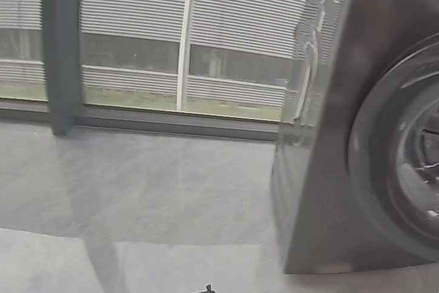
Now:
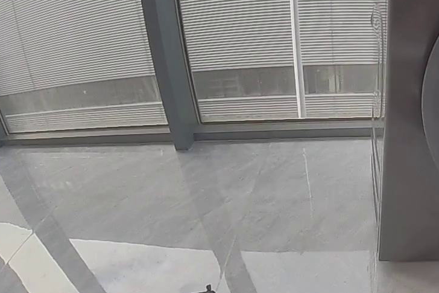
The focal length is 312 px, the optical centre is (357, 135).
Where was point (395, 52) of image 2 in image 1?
[336, 82]
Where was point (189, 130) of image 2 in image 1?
[70, 112]
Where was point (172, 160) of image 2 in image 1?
[49, 147]
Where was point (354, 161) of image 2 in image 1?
[251, 166]
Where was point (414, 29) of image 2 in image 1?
[358, 66]
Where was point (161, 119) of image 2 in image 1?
[39, 94]
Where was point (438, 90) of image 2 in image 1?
[370, 125]
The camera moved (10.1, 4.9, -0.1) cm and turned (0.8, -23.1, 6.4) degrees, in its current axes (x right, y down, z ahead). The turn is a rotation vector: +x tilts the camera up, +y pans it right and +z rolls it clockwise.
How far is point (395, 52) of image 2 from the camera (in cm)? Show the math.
Same point in image 1: (336, 82)
Lens distortion: small
With the camera's turn undone = (336, 82) rotated by (-0.8, 23.1, -6.4) degrees = (459, 79)
Disparity in x = 459 - 395 = 64 px
Pixels from centre = 459 - 357 = 102 px
Depth = (focal length × move right - pixels from centre × move ahead) / disparity = (312 × 10.1 - 102 × (-0.1)) / 64 = (3151.2 - (-10.2)) / 64 = 3161.4 / 64 = 49.4 cm
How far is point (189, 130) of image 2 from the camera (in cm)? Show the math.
Same point in image 1: (70, 112)
Lens distortion: too large to triangulate
Estimated depth ≈ 126.9 cm
